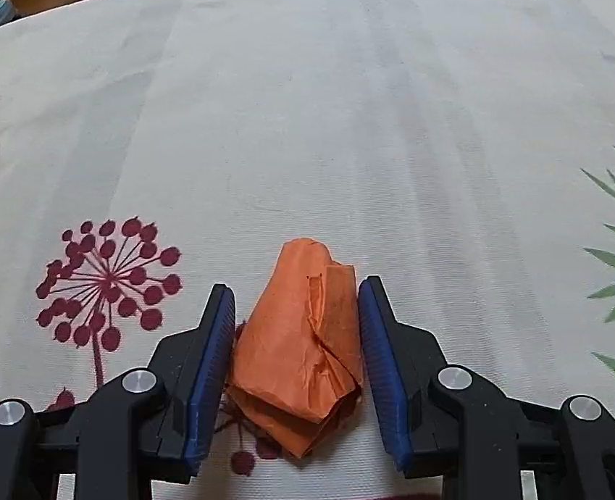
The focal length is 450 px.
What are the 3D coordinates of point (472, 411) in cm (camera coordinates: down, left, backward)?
(2.9, -2.9, -7.0)

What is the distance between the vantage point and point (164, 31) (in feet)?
0.76

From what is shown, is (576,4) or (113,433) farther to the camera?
(576,4)

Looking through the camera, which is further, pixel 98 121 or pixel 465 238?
pixel 98 121

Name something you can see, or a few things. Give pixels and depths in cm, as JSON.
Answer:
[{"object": "crumpled orange wrapper", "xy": [298, 363], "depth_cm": 10.7}, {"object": "floral tablecloth", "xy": [361, 104], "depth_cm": 18.5}]

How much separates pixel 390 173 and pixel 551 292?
0.07 metres

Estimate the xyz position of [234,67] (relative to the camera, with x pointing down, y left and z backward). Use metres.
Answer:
(-0.090, 0.036, -0.206)

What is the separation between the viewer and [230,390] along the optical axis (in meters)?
0.11

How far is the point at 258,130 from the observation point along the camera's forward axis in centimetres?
18.0

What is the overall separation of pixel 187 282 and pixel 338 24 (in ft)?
0.55

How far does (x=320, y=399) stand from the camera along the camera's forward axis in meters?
0.10

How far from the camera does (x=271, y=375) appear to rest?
0.10 m

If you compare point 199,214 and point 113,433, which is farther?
point 199,214

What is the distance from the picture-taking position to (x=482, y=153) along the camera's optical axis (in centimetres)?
16.6

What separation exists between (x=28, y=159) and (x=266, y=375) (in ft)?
0.53

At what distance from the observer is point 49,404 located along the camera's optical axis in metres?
0.12

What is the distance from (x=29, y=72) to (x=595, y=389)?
12.79 inches

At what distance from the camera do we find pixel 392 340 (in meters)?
0.09
